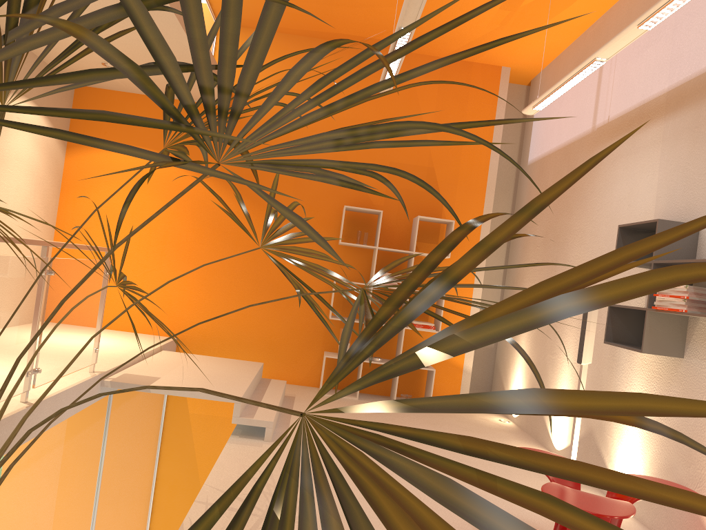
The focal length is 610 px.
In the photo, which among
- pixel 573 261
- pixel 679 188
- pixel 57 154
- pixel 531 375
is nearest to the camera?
pixel 679 188

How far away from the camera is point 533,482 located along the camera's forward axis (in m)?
4.34

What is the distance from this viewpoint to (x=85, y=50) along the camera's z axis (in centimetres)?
120

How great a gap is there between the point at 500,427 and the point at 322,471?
5673mm

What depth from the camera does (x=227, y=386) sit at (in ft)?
15.7

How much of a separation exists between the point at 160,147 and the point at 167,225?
86 cm

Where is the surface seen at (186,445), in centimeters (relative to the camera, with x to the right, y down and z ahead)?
(-182, 198, 670)

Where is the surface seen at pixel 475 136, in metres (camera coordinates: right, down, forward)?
(0.21, -0.22, 1.06)

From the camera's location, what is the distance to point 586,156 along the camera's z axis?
5.35 meters

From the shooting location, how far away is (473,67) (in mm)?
6906

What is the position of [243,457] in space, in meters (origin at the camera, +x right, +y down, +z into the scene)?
(-0.72, 1.27, 4.04)

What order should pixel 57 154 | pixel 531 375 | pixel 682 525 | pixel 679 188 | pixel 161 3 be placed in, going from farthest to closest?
pixel 57 154
pixel 531 375
pixel 679 188
pixel 682 525
pixel 161 3

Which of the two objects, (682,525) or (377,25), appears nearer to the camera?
(682,525)

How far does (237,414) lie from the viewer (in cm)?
445

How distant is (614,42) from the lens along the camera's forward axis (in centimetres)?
354

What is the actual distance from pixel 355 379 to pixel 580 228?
2.93 meters

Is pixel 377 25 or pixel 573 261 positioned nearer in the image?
pixel 573 261

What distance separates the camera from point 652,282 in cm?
63

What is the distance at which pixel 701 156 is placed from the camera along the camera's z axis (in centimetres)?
366

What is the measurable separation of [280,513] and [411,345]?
6.24m

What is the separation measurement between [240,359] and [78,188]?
101 inches

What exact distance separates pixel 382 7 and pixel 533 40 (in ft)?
5.14

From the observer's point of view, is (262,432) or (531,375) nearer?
(262,432)
